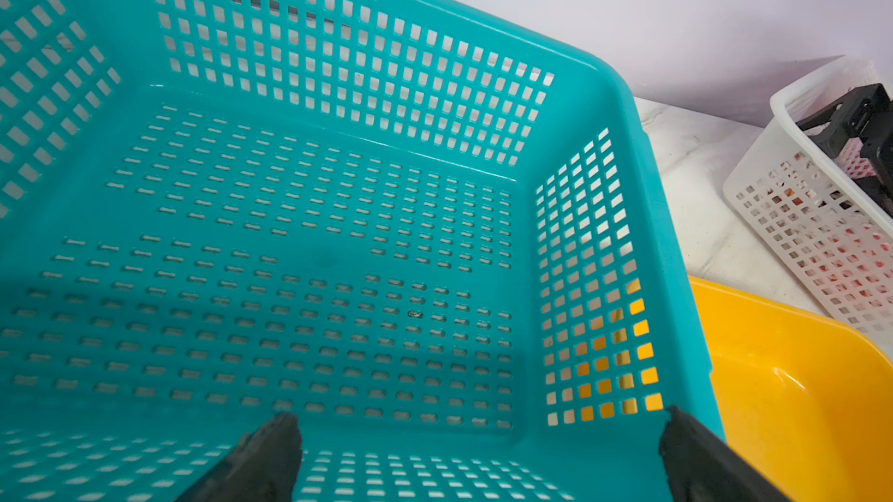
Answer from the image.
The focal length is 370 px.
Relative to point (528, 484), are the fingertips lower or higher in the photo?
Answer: The fingertips are higher in the photo.
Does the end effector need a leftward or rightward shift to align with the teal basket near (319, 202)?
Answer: Confirmed: left.
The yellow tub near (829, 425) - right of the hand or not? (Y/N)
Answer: Y
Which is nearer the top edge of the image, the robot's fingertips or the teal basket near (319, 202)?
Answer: The teal basket near (319, 202) is nearer the top of the image than the robot's fingertips.
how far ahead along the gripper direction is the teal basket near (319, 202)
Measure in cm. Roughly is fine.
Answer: Around 17 centimetres forward.
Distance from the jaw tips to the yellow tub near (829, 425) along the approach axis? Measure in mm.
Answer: It's 130 millimetres.
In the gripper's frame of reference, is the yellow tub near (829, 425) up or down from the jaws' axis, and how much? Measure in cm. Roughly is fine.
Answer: Move 18 centimetres down.
